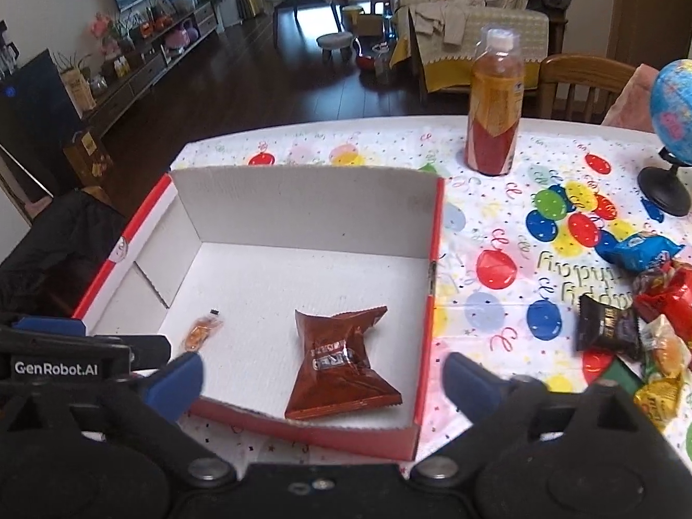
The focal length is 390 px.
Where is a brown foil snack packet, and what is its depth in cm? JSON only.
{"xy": [337, 380], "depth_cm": 28.0}
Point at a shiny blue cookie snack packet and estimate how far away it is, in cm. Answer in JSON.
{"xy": [644, 250], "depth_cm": 29.7}
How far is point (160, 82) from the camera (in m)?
2.990
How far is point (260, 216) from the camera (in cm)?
40.4
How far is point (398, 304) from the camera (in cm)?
36.2
